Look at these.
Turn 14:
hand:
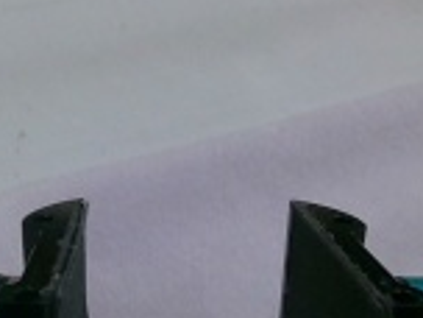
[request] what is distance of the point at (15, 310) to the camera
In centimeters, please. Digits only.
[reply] 7.0
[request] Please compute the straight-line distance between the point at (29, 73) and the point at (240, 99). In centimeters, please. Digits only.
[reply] 8.4
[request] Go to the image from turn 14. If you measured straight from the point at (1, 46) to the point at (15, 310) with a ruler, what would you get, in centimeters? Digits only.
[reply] 18.0
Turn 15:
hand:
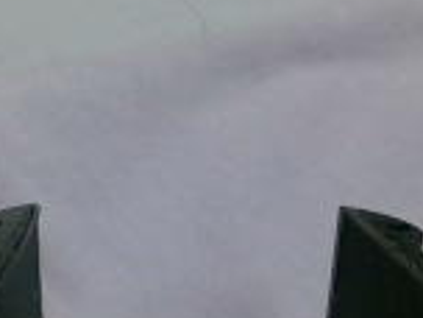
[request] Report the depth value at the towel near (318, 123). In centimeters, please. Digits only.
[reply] 21.8
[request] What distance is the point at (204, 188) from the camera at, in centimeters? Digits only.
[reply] 17.9
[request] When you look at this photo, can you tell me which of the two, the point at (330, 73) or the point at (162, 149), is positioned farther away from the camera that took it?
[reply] point at (330, 73)
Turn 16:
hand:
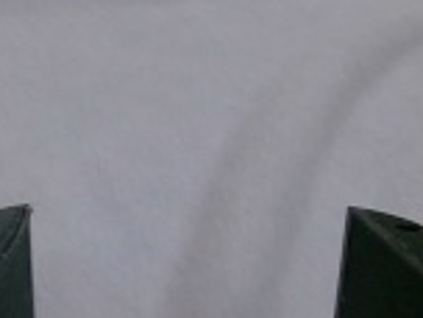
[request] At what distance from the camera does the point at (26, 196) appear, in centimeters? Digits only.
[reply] 17.0
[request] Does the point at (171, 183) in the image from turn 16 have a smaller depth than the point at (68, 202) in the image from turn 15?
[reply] No
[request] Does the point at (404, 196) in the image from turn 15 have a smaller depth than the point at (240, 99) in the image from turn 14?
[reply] Yes
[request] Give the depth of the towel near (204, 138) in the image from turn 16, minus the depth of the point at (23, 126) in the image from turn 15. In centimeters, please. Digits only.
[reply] 5.2
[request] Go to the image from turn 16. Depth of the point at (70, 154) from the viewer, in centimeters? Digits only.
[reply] 18.9
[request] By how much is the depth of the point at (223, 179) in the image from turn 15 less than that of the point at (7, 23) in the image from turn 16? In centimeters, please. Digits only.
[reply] 4.8
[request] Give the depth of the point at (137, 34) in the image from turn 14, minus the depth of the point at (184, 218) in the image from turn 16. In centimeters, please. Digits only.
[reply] 7.5
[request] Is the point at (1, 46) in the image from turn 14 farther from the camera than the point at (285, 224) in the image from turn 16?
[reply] Yes
